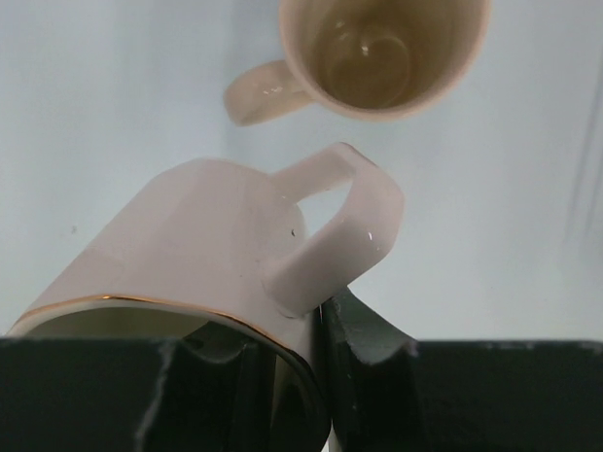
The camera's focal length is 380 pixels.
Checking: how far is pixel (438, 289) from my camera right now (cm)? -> 32.8 centimetres.
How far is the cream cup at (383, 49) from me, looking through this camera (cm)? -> 28.3 centimetres.
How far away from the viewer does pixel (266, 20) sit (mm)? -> 295 millimetres.
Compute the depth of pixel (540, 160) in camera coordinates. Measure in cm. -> 29.5 centimetres.
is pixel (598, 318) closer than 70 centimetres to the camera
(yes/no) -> Yes.
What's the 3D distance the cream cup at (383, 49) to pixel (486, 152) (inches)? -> 4.5 inches.
